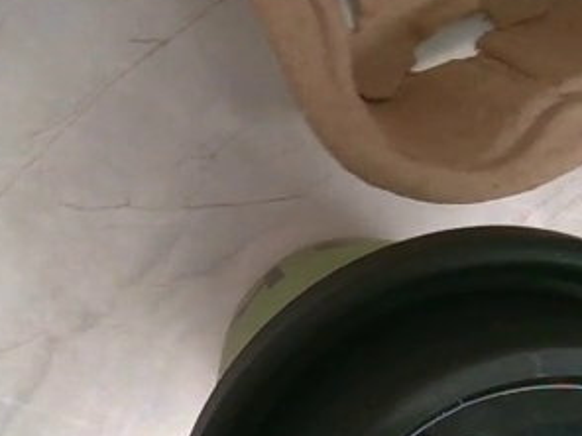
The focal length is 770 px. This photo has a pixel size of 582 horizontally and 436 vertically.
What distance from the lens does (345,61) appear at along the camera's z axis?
15.4 cm

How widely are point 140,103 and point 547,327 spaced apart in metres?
0.13

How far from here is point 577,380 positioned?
0.08 metres

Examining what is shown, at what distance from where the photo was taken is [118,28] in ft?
0.61

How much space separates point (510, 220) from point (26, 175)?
129 mm

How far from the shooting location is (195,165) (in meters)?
0.20

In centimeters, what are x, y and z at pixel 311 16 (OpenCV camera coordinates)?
(0.4, -3.7, 14.9)

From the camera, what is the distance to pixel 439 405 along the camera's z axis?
80 mm

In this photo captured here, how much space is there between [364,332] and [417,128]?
0.09m

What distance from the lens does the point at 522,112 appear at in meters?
0.16

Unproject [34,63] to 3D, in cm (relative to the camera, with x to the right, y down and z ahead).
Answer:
(-5.9, -3.5, 18.4)

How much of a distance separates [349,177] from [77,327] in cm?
8.0

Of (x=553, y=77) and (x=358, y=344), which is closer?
(x=358, y=344)

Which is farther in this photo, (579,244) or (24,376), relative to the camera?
(24,376)

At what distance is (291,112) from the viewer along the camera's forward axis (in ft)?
0.65

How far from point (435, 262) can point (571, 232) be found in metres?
0.15

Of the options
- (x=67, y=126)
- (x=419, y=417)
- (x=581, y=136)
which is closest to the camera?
(x=419, y=417)

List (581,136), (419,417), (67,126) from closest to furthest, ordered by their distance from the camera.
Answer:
1. (419,417)
2. (581,136)
3. (67,126)

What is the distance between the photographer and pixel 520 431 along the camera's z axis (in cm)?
8.6

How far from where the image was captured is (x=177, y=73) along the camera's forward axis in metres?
0.19

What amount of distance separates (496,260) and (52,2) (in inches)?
5.18

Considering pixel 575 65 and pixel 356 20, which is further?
pixel 356 20

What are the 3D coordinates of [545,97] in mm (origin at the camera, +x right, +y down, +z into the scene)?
(53, -25, 163)
